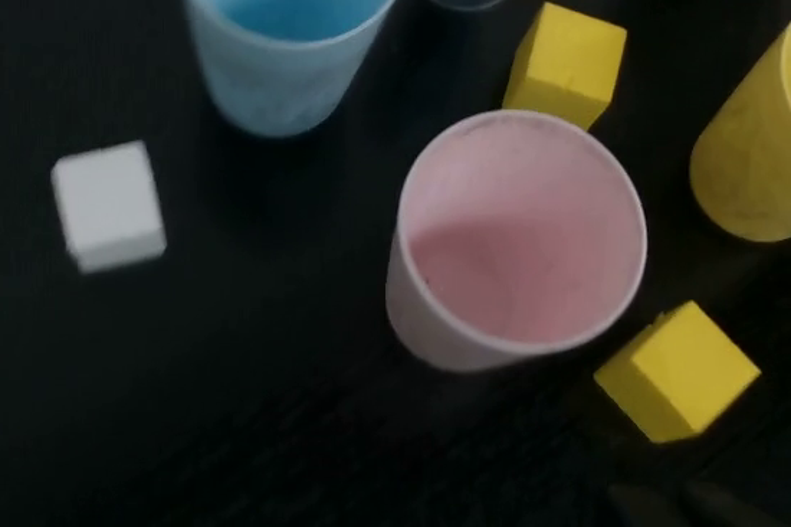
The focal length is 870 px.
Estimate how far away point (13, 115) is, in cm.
38.5
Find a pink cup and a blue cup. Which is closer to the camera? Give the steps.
Pink cup: at (517, 242), depth ≈ 36.8 cm
Blue cup: at (284, 45), depth ≈ 29.3 cm
Depths: 29.3 < 36.8
Closer: blue cup
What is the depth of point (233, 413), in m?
0.353
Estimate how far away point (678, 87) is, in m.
0.426
